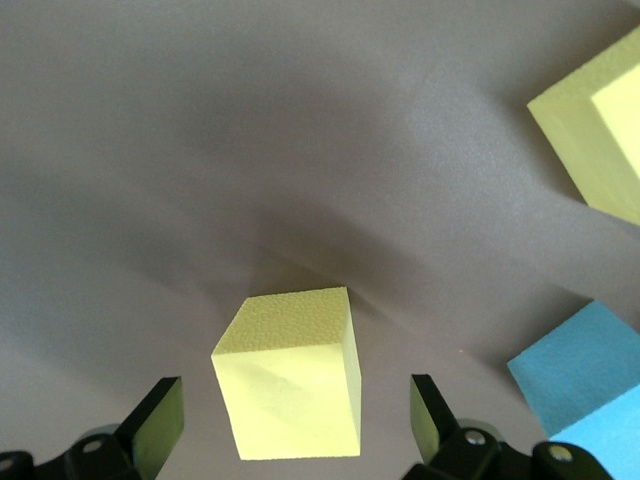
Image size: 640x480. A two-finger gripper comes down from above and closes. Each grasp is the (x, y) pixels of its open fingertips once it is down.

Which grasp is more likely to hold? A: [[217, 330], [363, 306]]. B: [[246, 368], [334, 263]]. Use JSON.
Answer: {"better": "A", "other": "finger_hits_object"}

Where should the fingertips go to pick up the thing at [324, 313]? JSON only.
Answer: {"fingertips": [[216, 334], [370, 331]]}

